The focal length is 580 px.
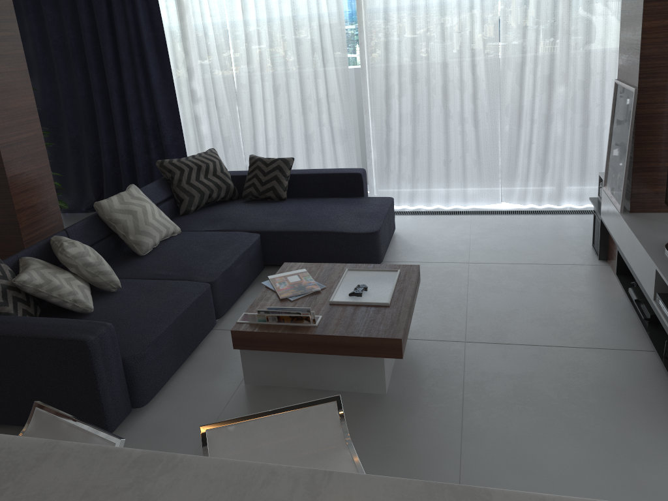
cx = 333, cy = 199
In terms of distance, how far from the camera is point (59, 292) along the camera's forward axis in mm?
2921

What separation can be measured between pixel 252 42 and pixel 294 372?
344cm

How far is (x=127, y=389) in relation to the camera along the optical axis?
2624 millimetres

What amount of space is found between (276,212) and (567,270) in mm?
2097

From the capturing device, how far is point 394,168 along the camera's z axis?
5288mm

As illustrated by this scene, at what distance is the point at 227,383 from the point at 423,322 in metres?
1.14

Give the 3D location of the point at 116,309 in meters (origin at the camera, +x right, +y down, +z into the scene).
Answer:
(-1.14, 0.58, 3.03)

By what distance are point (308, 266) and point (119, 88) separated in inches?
134

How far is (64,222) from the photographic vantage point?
582 centimetres

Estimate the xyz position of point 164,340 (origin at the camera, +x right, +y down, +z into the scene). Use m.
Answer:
(-0.84, 0.70, 2.83)

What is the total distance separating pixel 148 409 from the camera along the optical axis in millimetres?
2720

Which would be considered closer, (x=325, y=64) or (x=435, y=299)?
(x=435, y=299)

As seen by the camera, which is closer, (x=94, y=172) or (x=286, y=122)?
(x=286, y=122)

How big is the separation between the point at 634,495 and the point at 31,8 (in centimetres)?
610

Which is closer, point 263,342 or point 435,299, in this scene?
point 263,342

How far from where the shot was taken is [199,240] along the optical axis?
13.1 feet

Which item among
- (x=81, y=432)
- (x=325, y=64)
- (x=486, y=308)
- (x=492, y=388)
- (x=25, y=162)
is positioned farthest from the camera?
(x=325, y=64)

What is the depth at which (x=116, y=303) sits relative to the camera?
312cm

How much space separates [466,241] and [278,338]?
222cm

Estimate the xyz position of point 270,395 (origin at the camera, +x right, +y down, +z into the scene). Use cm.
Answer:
(-30, 94, 274)

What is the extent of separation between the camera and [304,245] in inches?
161

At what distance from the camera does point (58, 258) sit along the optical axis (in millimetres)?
3144

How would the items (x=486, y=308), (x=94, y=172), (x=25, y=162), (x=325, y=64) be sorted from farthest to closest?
(x=94, y=172), (x=325, y=64), (x=25, y=162), (x=486, y=308)
